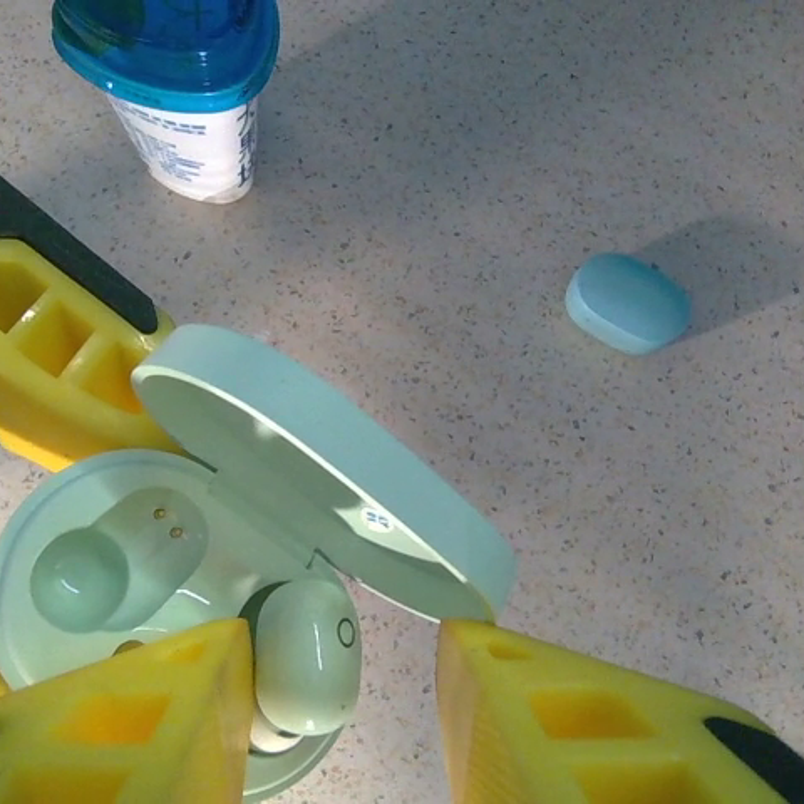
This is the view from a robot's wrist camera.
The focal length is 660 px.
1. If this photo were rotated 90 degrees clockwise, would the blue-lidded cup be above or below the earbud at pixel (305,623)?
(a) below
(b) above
b
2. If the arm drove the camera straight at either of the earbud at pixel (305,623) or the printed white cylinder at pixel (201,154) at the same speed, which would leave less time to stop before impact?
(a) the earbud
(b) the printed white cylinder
a
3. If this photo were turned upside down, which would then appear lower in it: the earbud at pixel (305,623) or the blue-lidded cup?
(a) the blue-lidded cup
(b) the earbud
a
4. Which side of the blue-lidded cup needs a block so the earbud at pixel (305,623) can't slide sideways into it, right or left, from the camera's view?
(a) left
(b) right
b
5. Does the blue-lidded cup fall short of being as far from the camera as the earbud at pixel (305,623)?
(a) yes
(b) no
b
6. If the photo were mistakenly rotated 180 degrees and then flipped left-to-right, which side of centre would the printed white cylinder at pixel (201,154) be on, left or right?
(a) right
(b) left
b
